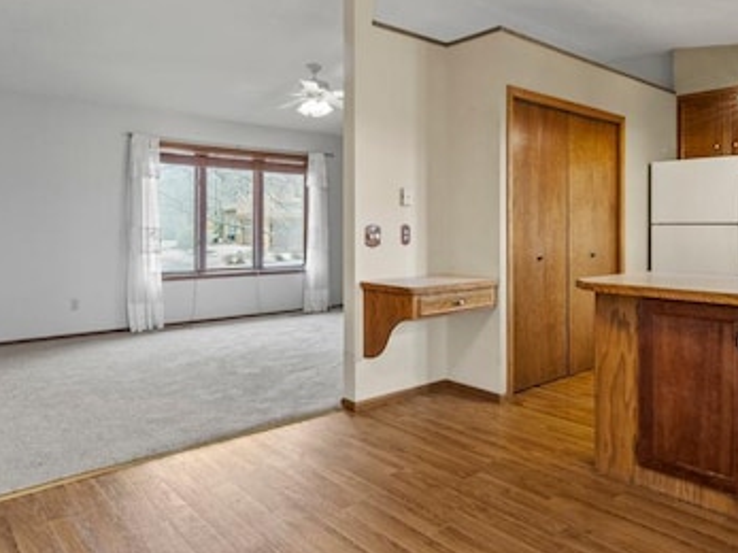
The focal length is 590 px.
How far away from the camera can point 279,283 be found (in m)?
7.97

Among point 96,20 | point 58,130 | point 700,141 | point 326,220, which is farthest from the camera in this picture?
point 326,220

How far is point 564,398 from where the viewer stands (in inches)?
154

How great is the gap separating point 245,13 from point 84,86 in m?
2.43

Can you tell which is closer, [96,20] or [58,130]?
[96,20]

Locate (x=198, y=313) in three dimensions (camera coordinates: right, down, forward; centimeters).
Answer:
(-200, 41, 729)

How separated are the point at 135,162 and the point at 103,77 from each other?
1.18 m

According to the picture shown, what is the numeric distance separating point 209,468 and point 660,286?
2.22 metres

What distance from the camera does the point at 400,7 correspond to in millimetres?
4251

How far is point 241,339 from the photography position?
6229 mm

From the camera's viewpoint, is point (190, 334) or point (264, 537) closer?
point (264, 537)

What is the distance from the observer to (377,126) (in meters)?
3.64

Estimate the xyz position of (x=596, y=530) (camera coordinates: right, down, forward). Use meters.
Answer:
(0.86, 0.95, 2.28)

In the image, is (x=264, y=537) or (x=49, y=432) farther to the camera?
(x=49, y=432)

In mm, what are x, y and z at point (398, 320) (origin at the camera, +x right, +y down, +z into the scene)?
(181, 239, 3465)

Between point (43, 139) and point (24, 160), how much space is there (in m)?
0.28

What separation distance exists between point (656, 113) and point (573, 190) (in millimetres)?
1529

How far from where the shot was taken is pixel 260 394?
4.23 metres

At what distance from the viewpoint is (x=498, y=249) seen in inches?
148

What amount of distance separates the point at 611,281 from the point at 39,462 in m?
2.88

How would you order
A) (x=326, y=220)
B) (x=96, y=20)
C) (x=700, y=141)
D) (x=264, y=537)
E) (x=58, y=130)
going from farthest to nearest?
(x=326, y=220), (x=58, y=130), (x=700, y=141), (x=96, y=20), (x=264, y=537)

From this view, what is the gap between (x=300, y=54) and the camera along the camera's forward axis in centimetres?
516

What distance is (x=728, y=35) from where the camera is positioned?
4583 mm
